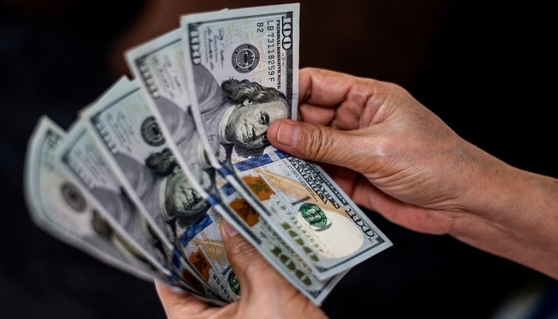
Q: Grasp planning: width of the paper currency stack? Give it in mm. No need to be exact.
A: 183
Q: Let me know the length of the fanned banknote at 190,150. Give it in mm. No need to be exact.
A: 152
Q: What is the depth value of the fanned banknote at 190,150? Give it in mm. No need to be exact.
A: 375
